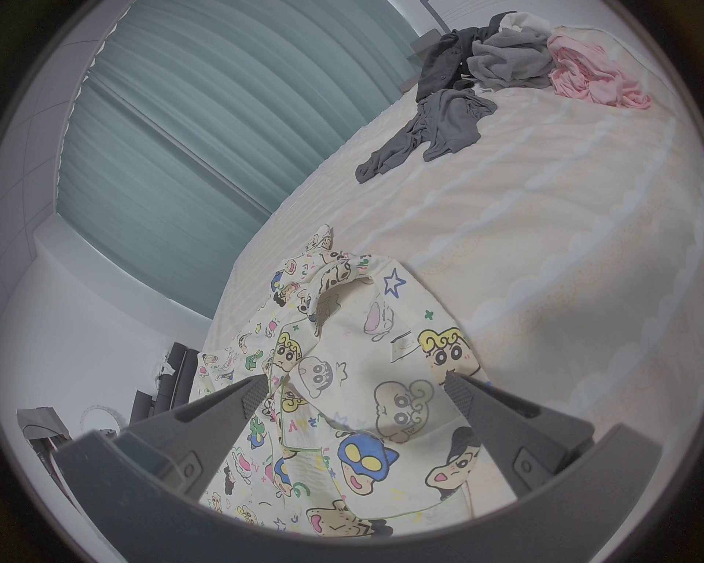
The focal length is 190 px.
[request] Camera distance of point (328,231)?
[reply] 13.4 inches
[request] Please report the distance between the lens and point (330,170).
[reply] 26.2 inches
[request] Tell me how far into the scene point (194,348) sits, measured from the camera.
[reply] 67.1 inches
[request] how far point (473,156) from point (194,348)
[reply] 103.2 inches
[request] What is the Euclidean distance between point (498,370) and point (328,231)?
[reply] 12.5 inches
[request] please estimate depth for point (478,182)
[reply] 6.8 inches
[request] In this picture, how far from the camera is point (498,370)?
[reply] 3.6 inches
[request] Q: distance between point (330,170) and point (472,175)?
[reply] 24.0 inches
